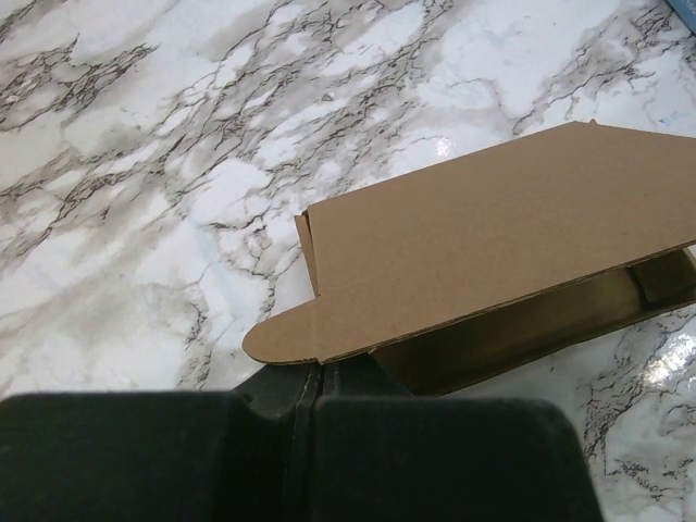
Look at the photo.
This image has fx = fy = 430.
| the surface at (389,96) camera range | 228 mm. |
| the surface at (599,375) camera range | 170 mm. |
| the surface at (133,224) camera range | 216 mm. |
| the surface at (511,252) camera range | 101 mm. |
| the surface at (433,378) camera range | 166 mm. |
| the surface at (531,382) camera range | 171 mm. |
